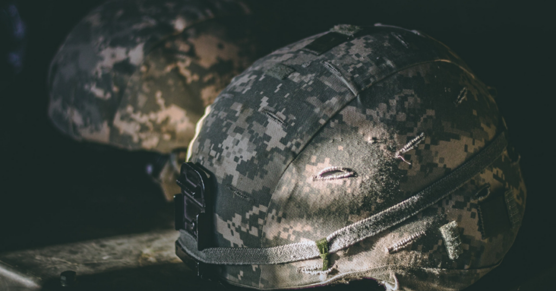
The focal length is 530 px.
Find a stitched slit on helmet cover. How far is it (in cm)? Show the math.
Location: (334, 173)
Edges: (313, 176), (354, 172)
Size in the image = sqrt((354 - 313)^2 + (176 - 172)^2) = 41 px
Actual size: about 3.1 cm
Distance = focal length * actual size / size in the image = 530 * 3.1 / 41 = 40.1 cm
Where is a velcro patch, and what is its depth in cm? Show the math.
Location: (493, 215)
Edges: (491, 236), (494, 192)
Size in the image = sqrt((494 - 491)^2 + (236 - 192)^2) = 44 px
Actual size: about 3.5 cm
Distance = focal length * actual size / size in the image = 530 * 3.5 / 44 = 42.2 cm
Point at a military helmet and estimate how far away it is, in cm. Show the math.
Location: (352, 169)
Edges: (180, 185), (513, 152)
Size in the image = sqrt((513 - 180)^2 + (185 - 152)^2) = 335 px
Actual size: about 25.7 cm
Distance = focal length * actual size / size in the image = 530 * 25.7 / 335 = 40.7 cm
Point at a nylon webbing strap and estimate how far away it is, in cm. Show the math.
Location: (353, 228)
Edges: (198, 260), (507, 141)
Size in the image = sqrt((507 - 198)^2 + (260 - 141)^2) = 331 px
Actual size: about 25.1 cm
Distance = focal length * actual size / size in the image = 530 * 25.1 / 331 = 40.2 cm
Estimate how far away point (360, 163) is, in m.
0.39
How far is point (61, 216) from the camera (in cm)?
58.6
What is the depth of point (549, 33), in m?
0.53
